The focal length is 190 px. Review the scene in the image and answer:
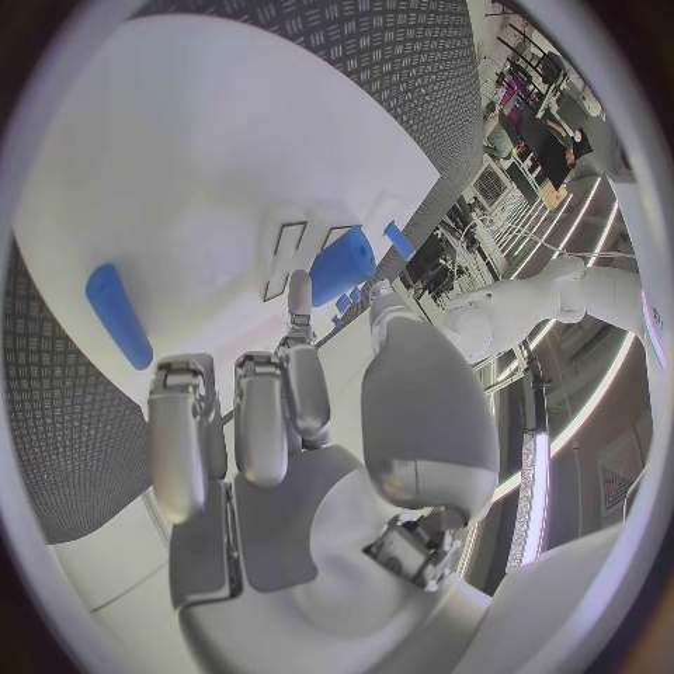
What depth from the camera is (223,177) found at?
0.062m

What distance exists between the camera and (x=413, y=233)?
1.278 ft

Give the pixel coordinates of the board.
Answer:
(212, 141)

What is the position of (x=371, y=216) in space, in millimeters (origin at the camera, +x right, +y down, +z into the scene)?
(44, -102, 184)

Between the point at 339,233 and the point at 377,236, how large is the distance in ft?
0.420

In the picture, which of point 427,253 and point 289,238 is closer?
point 289,238

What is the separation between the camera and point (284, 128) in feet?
0.209

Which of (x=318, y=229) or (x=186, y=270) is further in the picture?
(x=318, y=229)

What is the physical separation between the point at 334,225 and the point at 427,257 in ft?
6.296

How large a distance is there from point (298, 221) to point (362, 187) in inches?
2.95

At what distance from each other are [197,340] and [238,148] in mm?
109

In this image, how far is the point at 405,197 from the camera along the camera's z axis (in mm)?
205

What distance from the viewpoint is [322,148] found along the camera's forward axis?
0.085 meters

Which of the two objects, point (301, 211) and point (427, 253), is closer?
point (301, 211)

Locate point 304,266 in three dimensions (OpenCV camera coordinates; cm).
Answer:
(-2.0, -4.2, 13.7)

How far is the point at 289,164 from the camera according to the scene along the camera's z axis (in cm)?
8.1

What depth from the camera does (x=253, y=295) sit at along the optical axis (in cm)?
13.9

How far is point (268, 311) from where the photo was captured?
17.5cm
